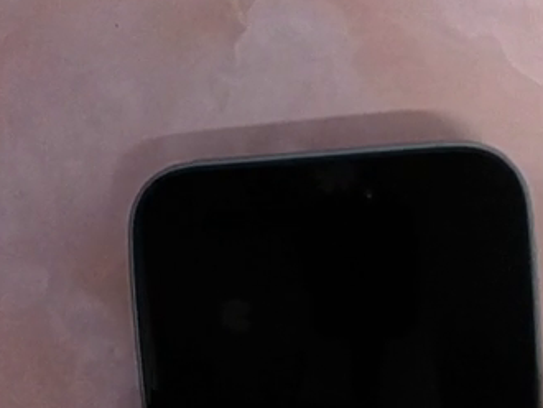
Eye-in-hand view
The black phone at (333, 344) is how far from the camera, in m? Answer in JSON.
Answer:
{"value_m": 0.096}
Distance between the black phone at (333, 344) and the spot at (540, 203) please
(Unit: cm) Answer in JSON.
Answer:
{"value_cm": 4.8}
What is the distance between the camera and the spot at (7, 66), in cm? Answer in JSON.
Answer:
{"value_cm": 12.1}
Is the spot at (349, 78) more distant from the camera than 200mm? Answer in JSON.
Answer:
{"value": false}
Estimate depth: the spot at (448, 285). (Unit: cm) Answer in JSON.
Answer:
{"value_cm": 9.4}
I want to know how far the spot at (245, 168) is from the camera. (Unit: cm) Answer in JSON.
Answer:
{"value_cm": 10.0}
